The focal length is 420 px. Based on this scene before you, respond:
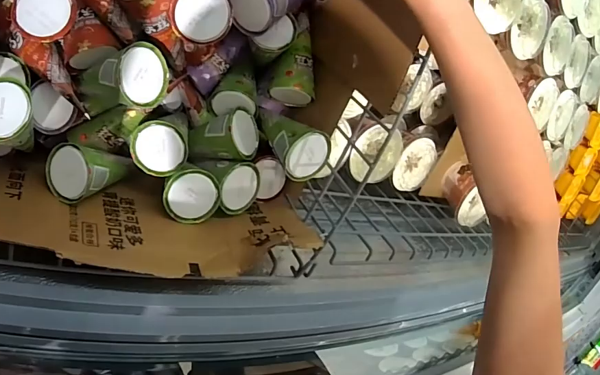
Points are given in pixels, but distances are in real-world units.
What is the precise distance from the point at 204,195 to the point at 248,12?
0.20 m

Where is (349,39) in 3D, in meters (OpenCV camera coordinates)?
(0.061, -0.159, 0.448)

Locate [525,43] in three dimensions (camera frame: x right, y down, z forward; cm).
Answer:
(34.9, -19.1, 53.5)

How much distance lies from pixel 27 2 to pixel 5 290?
26.0cm

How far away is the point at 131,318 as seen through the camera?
358 millimetres

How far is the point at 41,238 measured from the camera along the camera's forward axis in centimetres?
30.9

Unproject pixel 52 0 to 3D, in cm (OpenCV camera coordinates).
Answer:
(-20.6, -16.4, 29.2)

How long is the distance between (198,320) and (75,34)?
0.31m

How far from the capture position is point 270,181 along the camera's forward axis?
1.716ft

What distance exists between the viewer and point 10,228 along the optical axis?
295 millimetres

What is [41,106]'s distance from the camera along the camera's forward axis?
1.209ft

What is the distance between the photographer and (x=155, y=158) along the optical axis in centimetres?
41.4

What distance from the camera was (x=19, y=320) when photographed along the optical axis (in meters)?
0.29

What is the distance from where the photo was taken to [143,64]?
1.131ft

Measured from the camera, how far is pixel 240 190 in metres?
0.47

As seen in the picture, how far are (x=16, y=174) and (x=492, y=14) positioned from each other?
23.77 inches
